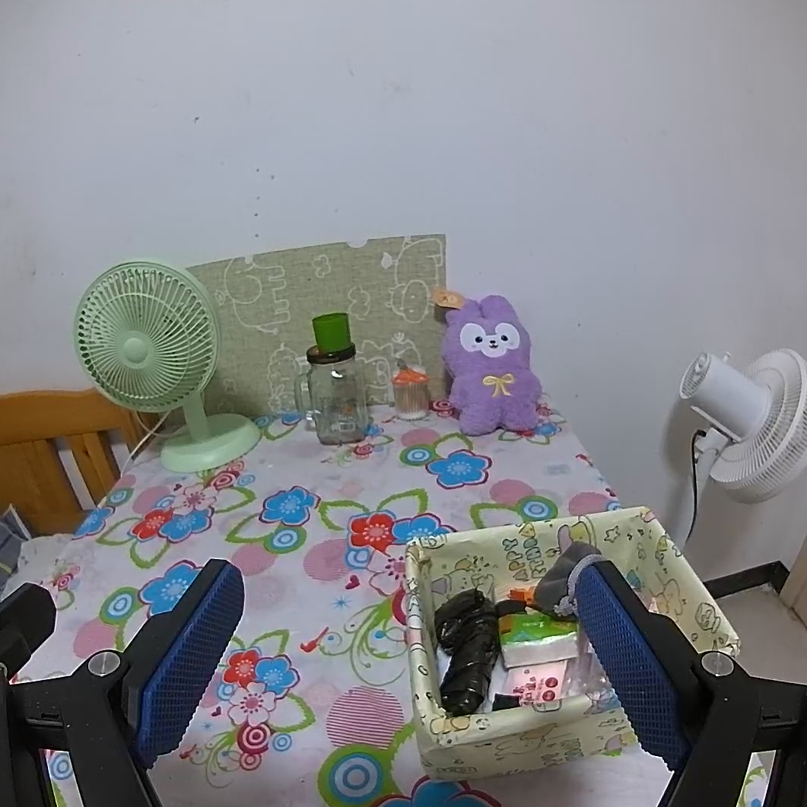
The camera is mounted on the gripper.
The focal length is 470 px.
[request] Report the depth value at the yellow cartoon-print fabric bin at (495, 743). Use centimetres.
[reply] 20.8 cm
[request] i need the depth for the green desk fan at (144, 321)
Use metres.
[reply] 0.508 m
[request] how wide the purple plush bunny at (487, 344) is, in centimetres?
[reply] 12.1 cm
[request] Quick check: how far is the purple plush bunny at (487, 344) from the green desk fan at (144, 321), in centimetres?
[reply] 47.6 cm
